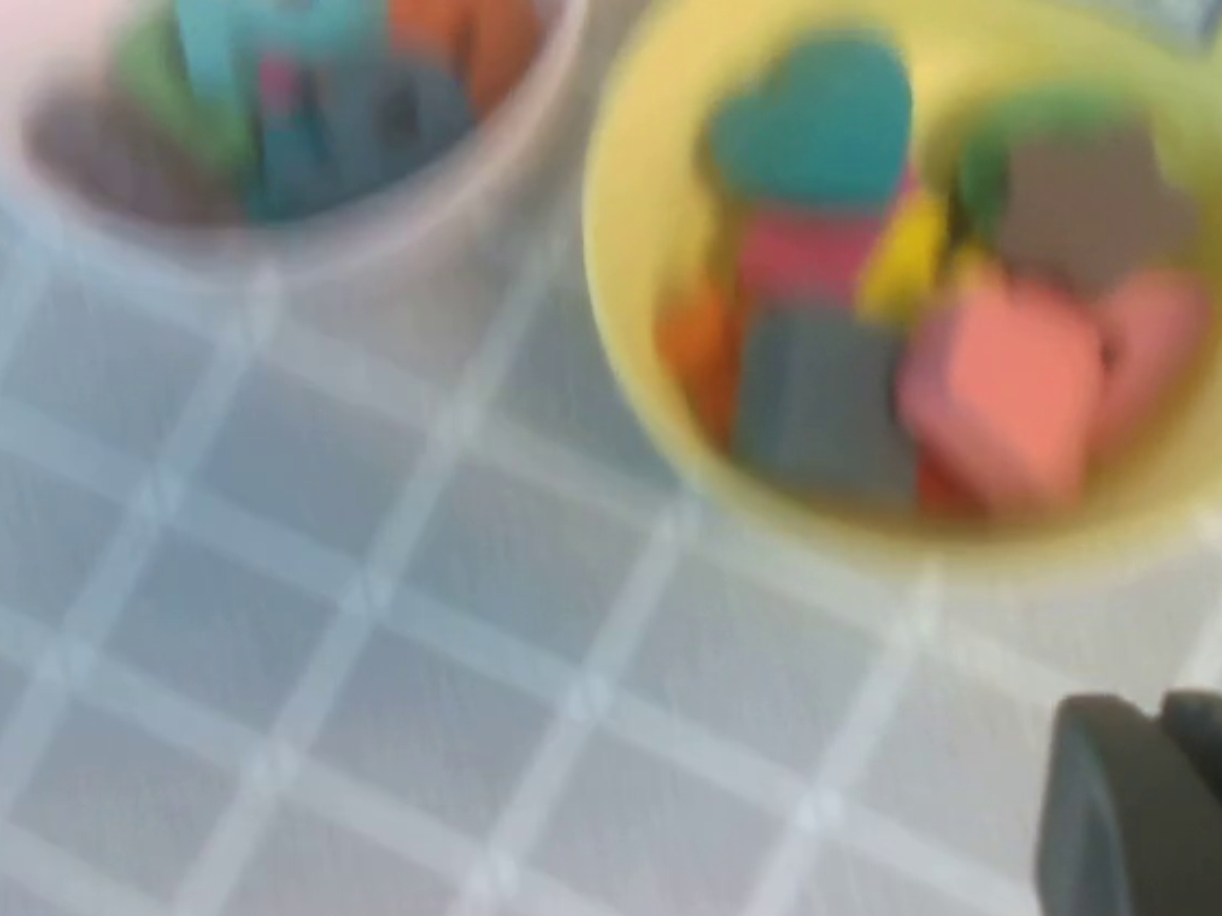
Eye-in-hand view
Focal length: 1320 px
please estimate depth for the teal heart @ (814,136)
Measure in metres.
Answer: Roughly 0.225 m
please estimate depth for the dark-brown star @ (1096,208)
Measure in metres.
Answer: Roughly 0.226 m
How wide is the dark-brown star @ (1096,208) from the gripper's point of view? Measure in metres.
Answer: Roughly 0.031 m
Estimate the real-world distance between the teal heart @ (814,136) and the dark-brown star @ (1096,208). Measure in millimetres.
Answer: Roughly 50 mm
